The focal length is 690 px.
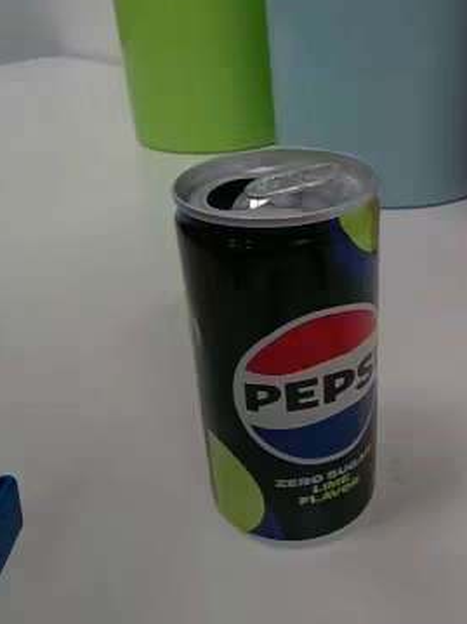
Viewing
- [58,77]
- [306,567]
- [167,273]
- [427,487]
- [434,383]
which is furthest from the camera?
[58,77]

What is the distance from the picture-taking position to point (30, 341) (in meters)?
0.319

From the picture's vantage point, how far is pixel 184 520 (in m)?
0.215

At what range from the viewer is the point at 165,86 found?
20.78 inches

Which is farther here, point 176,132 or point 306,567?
point 176,132

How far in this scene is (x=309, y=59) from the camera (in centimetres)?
39.6

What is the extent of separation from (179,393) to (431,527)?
112mm

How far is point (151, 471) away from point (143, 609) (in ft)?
0.179

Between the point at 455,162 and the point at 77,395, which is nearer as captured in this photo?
the point at 77,395

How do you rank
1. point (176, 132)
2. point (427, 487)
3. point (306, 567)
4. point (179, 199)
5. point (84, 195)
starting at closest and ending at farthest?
point (179, 199), point (306, 567), point (427, 487), point (84, 195), point (176, 132)

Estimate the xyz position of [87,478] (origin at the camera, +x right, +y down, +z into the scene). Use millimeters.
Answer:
(-49, 56, 236)

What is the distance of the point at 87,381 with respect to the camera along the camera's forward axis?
0.940ft

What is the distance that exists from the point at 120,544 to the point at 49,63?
930mm

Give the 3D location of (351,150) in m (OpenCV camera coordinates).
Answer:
(0.072, -0.098, 0.409)

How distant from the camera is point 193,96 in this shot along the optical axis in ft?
1.720

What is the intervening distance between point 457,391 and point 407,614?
0.333ft

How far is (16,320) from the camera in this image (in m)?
0.337

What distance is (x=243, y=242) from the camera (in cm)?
15.3

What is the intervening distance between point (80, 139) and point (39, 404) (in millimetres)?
397

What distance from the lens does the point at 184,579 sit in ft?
0.641

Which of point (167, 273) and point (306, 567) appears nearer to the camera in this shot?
point (306, 567)

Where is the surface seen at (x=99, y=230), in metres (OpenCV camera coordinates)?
(-0.083, -0.051, 0.431)

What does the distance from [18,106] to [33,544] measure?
0.654m
